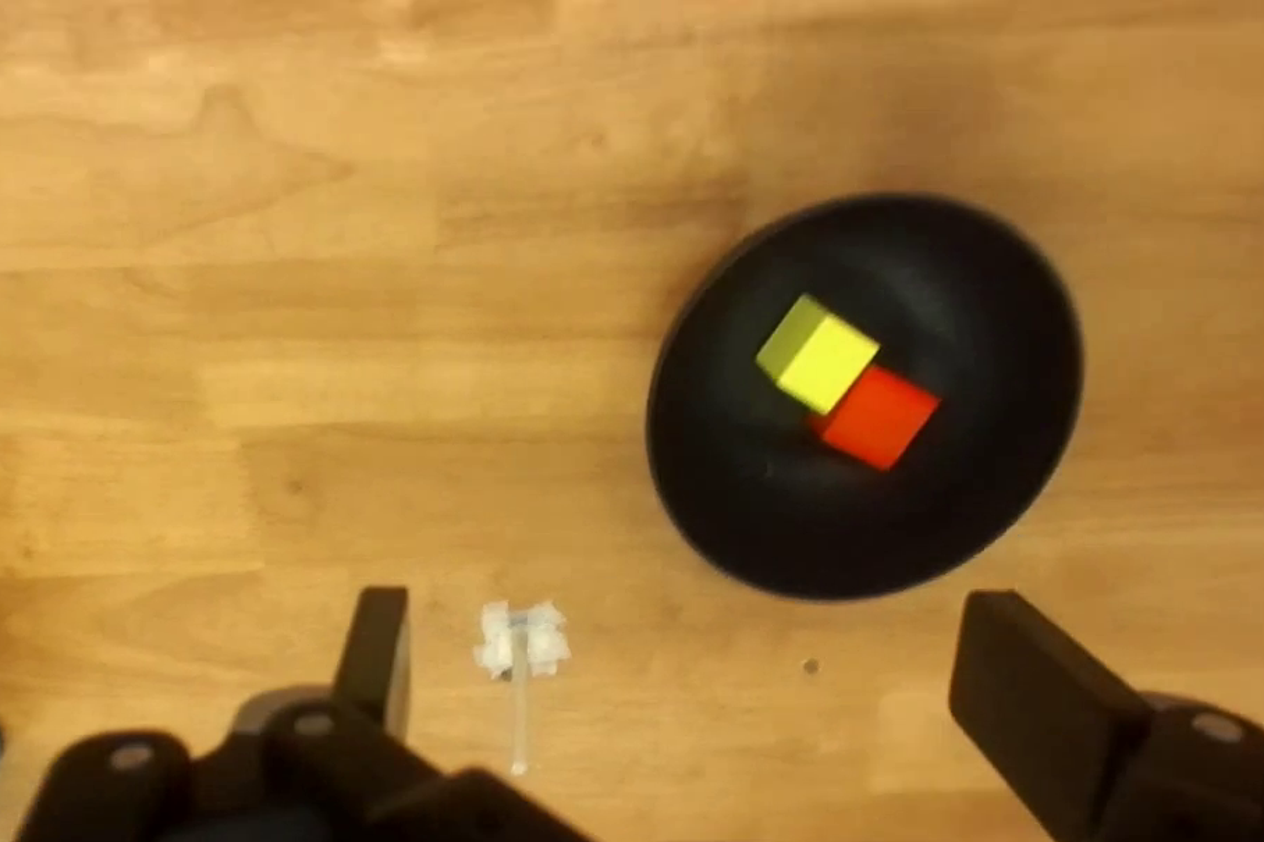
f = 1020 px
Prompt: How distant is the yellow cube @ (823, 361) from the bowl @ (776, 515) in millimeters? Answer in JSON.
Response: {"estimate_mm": 79}

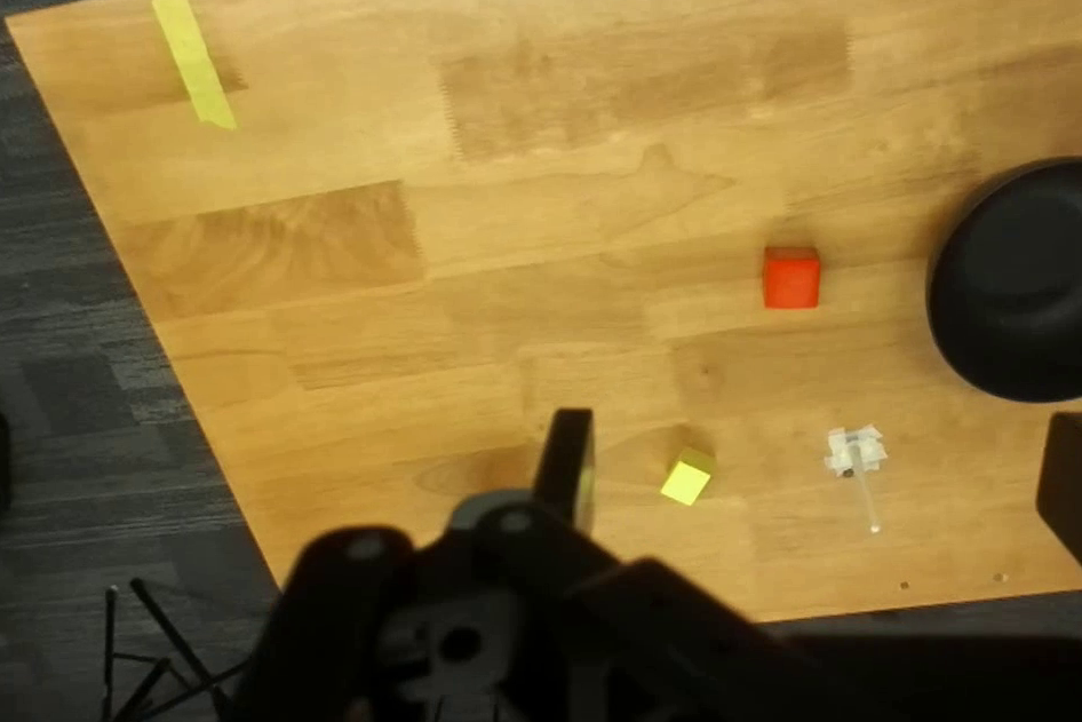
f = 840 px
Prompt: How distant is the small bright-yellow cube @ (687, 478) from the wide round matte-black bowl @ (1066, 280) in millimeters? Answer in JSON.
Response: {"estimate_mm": 317}

